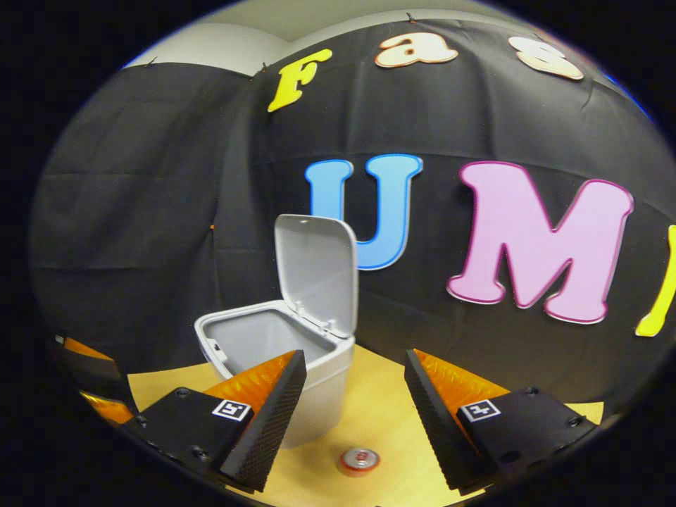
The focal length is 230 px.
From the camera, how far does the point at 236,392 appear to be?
0.08 m

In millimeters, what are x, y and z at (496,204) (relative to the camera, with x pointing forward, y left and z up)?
(320, -279, 102)

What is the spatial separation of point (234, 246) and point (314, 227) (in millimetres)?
582

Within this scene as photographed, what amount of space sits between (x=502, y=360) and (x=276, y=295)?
730mm

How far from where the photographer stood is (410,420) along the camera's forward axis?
0.35 m

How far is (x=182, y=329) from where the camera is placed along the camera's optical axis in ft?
2.78

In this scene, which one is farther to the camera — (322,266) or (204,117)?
(204,117)

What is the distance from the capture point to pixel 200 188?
26.65 inches

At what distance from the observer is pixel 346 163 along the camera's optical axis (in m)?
0.52

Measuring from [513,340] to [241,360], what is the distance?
556 millimetres

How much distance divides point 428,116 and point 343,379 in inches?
23.61

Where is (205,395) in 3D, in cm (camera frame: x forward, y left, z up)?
(6.7, 6.0, -7.0)

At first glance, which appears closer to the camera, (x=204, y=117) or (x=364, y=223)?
(x=364, y=223)

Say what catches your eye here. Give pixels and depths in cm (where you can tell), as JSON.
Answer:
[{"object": "grey desktop garbage bin", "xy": [265, 345], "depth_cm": 40.1}, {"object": "pop can", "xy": [360, 460]}, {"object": "pale wooden table", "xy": [384, 401], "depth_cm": 43.0}]

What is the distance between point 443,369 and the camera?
4.03 inches

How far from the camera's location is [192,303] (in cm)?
84.3

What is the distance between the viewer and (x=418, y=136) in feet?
1.31

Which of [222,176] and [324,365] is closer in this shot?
[324,365]
